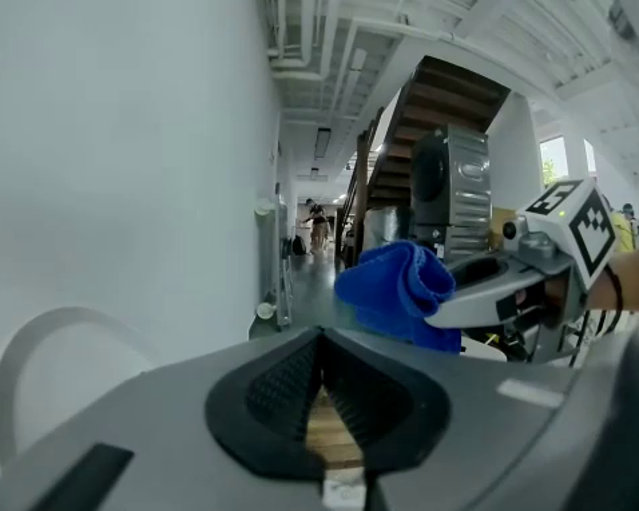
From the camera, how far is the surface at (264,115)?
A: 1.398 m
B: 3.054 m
A
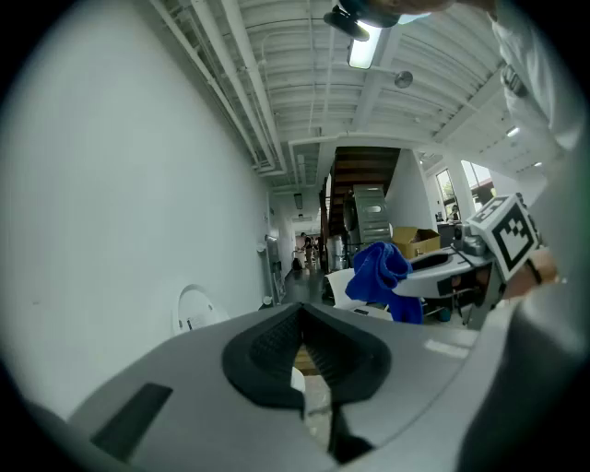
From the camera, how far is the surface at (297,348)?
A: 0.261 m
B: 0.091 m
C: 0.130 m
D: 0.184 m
B
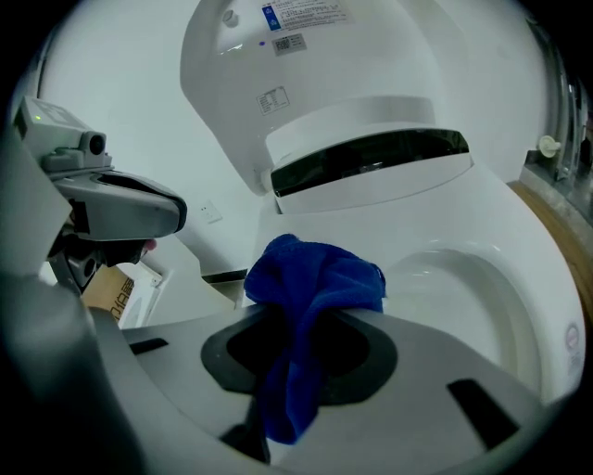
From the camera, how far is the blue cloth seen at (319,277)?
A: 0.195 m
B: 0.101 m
B
